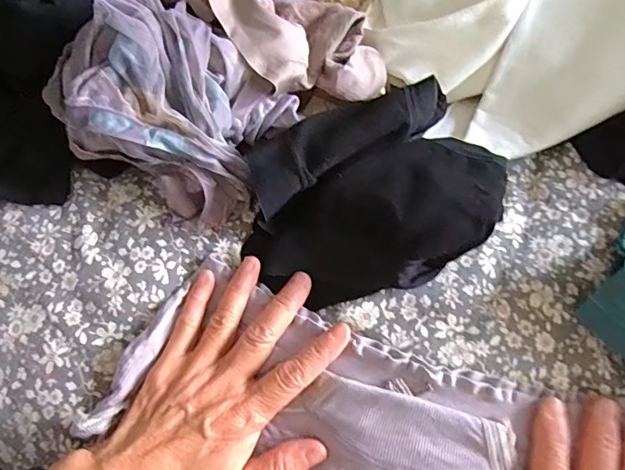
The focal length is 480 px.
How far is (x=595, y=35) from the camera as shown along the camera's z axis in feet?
1.101

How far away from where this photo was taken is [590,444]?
0.267 m

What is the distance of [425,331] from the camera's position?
300 millimetres

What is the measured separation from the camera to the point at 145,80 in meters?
0.291

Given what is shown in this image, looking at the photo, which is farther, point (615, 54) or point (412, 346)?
point (615, 54)

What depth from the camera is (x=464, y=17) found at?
34.1cm

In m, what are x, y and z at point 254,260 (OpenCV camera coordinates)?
(-0.039, 0.017, 0.319)

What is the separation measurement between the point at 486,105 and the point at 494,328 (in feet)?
0.577

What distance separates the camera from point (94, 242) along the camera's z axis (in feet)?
1.081

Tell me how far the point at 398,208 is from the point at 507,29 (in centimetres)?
17.1

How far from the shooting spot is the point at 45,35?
0.314 m

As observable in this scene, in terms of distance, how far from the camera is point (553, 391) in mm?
284

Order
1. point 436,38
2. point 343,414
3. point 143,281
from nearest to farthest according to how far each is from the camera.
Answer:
point 343,414, point 143,281, point 436,38

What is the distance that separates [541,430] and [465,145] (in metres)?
0.184

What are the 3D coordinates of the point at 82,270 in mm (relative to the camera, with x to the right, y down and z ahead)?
(-153, 24, 319)

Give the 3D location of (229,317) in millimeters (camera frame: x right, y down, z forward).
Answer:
(-53, 53, 309)

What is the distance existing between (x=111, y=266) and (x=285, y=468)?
170 millimetres

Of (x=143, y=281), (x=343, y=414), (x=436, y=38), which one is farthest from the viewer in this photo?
(x=436, y=38)

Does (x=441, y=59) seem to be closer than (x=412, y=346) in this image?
No

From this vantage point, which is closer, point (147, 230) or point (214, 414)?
point (214, 414)

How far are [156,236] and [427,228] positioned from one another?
180 millimetres

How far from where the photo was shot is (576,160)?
36.1 cm

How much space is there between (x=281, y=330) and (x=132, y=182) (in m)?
0.158
